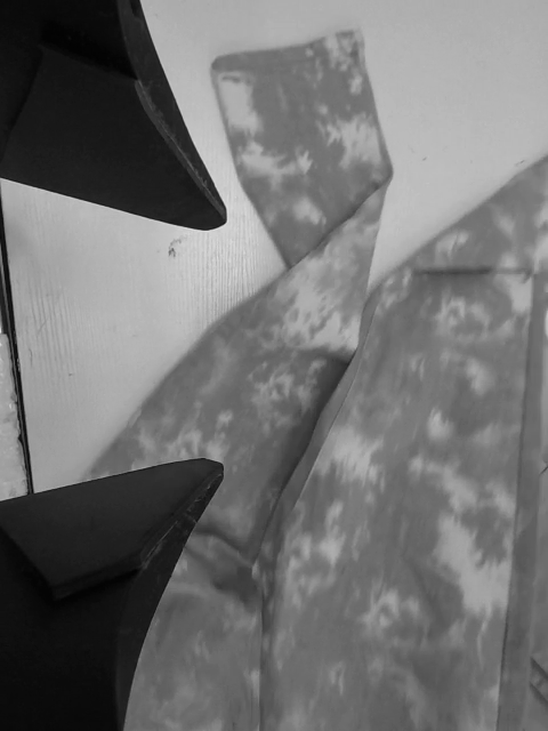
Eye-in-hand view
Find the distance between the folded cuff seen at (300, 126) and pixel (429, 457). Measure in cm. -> 33.2
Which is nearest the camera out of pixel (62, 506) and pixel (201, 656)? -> pixel (62, 506)
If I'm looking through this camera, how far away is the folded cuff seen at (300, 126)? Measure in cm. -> 40.9
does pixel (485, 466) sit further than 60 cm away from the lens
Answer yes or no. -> No.
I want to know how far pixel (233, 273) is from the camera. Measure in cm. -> 41.7
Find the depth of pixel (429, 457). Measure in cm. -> 42.3
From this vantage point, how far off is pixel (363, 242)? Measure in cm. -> 43.0
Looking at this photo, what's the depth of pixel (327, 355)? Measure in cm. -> 44.1
